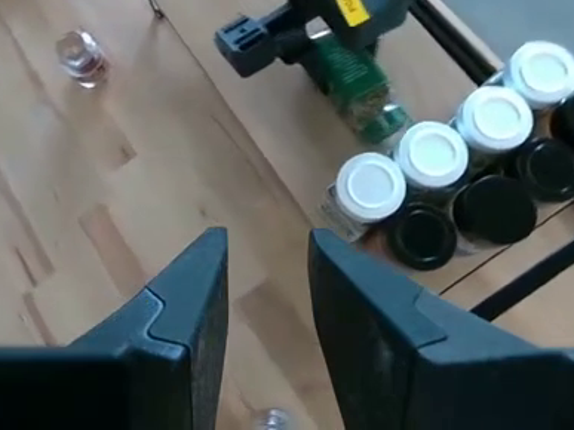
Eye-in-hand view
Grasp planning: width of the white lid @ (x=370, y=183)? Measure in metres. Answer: ~0.045 m.
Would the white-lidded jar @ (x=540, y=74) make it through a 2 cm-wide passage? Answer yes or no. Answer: No.
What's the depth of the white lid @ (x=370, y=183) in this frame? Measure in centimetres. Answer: ~31.6 cm.
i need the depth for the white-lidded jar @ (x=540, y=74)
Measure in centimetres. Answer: ~32.3 cm.
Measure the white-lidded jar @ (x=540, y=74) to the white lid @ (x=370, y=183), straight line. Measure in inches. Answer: ~5.5 in.
